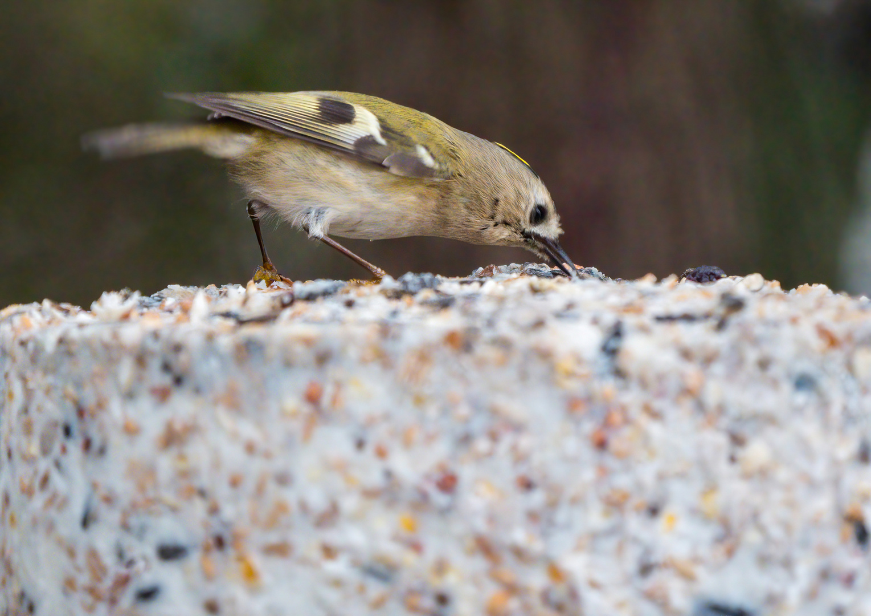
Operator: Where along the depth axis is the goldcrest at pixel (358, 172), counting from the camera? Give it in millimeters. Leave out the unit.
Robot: 226
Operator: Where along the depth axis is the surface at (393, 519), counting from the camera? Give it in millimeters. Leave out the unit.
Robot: 133
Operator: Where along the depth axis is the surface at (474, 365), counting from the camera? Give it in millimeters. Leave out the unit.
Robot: 133
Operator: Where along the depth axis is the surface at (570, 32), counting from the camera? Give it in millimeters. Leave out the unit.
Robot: 289
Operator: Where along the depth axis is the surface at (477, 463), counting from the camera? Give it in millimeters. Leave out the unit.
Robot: 132
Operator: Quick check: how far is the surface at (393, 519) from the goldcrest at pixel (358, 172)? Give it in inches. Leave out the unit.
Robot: 4.1
